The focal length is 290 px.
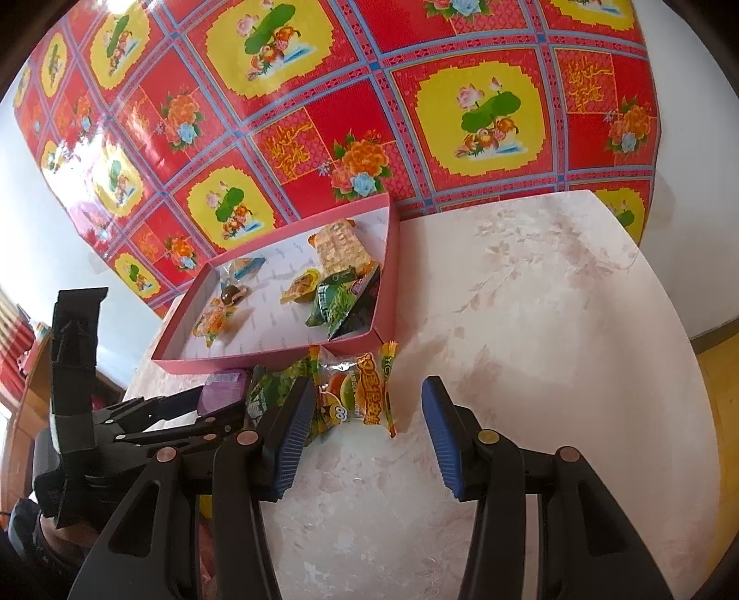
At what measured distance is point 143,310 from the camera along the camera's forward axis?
0.504 meters

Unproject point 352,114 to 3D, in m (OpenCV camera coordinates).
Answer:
(-0.016, -0.174, 0.210)

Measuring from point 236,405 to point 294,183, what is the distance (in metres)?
0.222

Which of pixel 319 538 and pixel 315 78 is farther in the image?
pixel 315 78

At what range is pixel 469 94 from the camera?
17.8cm

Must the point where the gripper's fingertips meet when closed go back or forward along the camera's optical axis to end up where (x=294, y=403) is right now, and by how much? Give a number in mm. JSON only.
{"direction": "back", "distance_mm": 35}

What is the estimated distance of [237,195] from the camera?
0.284 m

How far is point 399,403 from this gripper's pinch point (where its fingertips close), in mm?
39

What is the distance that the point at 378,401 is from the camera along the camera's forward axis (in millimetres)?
143

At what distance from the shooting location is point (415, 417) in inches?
5.89

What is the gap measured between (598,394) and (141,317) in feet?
2.630

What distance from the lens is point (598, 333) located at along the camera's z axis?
0.411ft

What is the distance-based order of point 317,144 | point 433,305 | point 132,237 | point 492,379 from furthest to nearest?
1. point 132,237
2. point 317,144
3. point 433,305
4. point 492,379

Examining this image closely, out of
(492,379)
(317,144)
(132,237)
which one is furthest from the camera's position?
(132,237)

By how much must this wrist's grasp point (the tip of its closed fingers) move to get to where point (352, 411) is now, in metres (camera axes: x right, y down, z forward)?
(-0.011, 0.019, 0.018)

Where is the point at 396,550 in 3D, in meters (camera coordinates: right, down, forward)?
(0.013, 0.119, 0.102)

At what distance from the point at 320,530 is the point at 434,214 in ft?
0.922

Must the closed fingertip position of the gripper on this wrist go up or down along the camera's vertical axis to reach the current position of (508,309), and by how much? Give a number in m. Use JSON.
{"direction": "up", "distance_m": 0.037}

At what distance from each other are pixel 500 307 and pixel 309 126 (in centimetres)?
22.6

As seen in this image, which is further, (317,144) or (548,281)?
(317,144)

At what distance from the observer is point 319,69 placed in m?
0.175

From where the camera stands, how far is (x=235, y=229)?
321mm

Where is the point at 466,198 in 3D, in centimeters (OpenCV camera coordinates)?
(9.8, -11.3, 26.3)

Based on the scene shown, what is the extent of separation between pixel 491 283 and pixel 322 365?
0.414 feet

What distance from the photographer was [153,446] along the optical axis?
0.104 m

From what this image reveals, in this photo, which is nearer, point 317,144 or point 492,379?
point 492,379

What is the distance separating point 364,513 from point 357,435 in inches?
1.87
